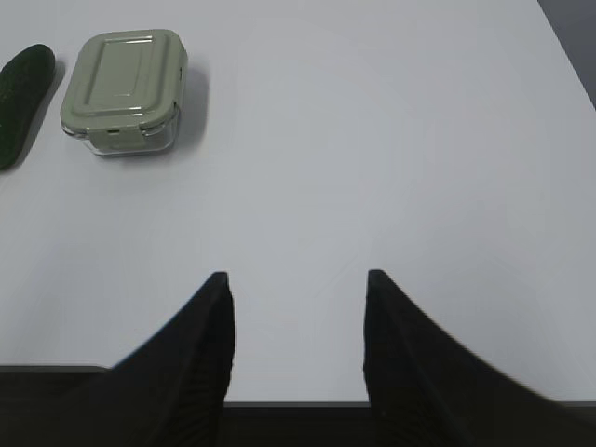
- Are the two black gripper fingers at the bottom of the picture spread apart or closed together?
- Spread apart
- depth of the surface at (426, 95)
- around 0.485 m
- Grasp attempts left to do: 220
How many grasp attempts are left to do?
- There are 220 grasp attempts left to do.
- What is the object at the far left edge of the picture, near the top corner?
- It is a dark green, elongated object with a rounded end, resembling a cucumber.
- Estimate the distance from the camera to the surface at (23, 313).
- around 0.361 m
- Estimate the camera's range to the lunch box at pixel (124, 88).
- around 0.417 m
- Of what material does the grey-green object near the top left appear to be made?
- It appears to be made of plastic.
